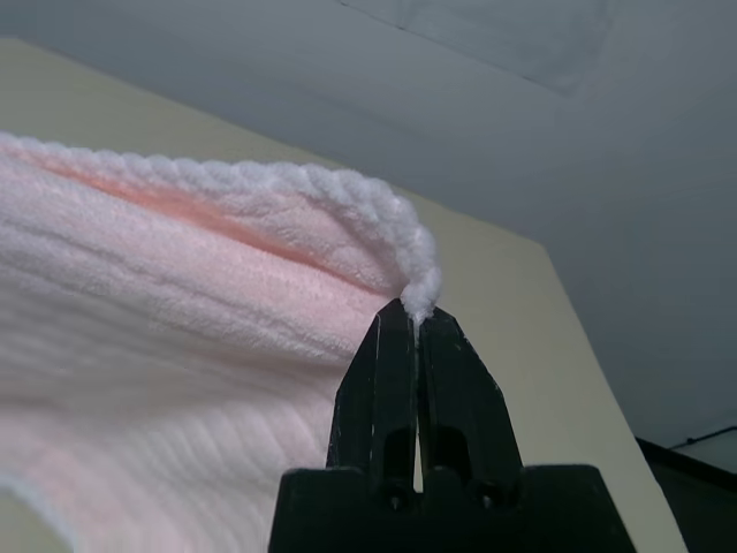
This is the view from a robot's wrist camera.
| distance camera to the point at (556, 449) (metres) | 0.47 |
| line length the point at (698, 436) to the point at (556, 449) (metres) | 1.75 |
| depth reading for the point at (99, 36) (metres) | 1.27 |
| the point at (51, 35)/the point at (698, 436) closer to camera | point at (51, 35) |
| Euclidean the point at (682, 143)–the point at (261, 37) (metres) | 1.15 |
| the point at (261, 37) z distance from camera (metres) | 1.20 |
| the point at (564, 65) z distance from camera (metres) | 1.14 |
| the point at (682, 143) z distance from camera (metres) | 1.20 |
